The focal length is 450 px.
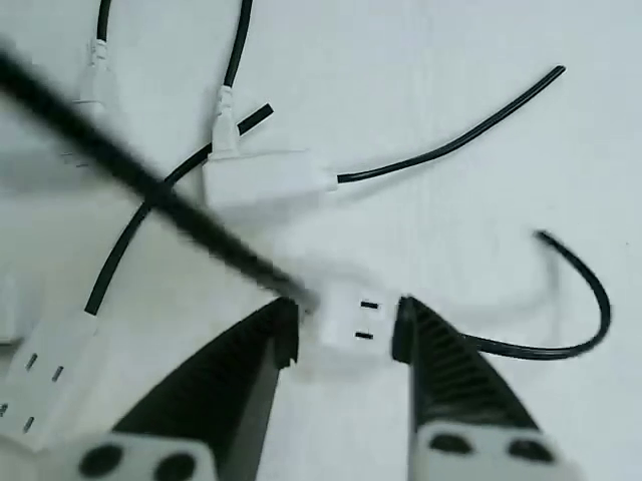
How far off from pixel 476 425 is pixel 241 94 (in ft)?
0.60

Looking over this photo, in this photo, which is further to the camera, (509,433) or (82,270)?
(82,270)

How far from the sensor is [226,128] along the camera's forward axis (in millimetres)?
199

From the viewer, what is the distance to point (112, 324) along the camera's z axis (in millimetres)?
209

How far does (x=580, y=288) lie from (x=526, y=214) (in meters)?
0.04

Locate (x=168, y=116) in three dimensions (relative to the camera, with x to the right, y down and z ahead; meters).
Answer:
(-0.071, -0.056, 0.219)

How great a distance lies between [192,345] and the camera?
8.19 inches

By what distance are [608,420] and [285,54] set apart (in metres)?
0.23

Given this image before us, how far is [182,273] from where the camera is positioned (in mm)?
211

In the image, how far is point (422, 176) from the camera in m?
0.22

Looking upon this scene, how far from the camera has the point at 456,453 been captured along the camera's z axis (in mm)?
72

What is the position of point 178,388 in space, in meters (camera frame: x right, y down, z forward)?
(-0.027, 0.030, 0.089)

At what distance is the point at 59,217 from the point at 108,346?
0.06m

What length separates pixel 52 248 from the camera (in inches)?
8.38

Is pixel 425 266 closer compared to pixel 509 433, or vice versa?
pixel 509 433

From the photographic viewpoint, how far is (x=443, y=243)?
0.21 meters

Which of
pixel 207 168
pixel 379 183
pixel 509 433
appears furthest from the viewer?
pixel 379 183

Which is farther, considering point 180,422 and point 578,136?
point 578,136

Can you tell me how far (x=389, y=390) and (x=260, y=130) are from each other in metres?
0.14

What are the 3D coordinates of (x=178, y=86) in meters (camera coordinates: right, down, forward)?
(-0.066, -0.071, 0.221)

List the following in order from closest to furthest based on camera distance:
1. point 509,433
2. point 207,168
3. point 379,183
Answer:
point 509,433, point 207,168, point 379,183

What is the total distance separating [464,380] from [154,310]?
157mm

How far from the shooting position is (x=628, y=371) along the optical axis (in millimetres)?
206
